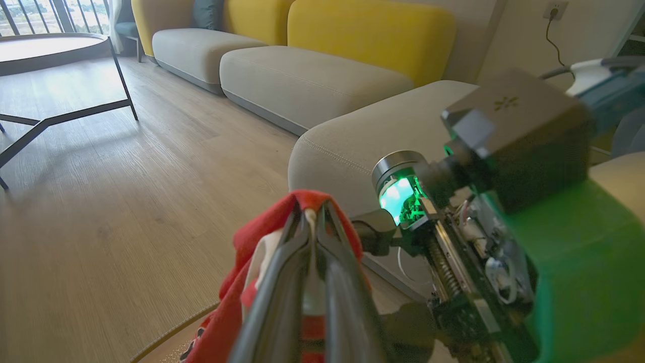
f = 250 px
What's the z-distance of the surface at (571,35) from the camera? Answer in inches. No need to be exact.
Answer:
50 in
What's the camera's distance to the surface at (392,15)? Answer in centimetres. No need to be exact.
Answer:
130 cm
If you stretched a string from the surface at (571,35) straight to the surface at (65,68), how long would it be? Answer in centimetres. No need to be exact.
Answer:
394 cm
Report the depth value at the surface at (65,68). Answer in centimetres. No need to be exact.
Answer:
221 cm
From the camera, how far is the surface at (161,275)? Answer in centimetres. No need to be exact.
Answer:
69 cm
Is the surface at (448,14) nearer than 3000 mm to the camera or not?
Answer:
yes
